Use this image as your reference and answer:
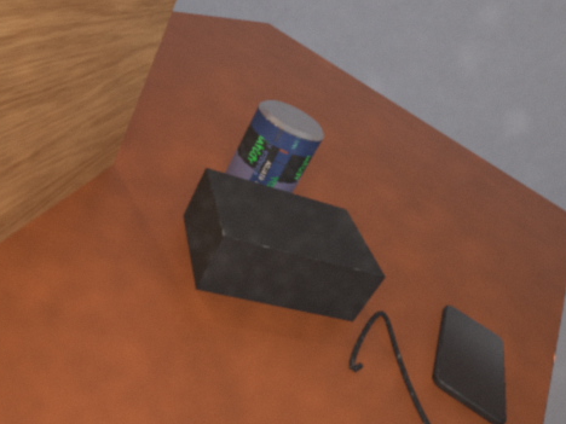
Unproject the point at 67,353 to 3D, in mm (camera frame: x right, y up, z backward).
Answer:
(-135, -89, -350)

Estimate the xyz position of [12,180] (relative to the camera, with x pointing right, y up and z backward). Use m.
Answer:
(-0.179, 0.021, -0.364)

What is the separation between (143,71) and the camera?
49.4 cm

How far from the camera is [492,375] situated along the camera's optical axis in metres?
0.555

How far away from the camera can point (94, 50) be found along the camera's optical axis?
0.378m

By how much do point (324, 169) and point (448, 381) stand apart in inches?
14.73

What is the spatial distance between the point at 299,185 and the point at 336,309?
0.245m

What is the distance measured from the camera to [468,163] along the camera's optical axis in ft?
4.008

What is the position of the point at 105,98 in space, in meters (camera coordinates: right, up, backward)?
(-0.142, 0.091, -0.443)

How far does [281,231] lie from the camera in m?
0.482

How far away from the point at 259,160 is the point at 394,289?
0.204 m

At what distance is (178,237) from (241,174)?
10.6 cm

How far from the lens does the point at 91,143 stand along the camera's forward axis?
0.465m

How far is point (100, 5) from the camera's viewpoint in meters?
0.351

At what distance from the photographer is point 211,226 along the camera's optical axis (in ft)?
1.523

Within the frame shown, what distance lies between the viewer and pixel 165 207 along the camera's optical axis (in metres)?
0.538

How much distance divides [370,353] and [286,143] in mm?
209
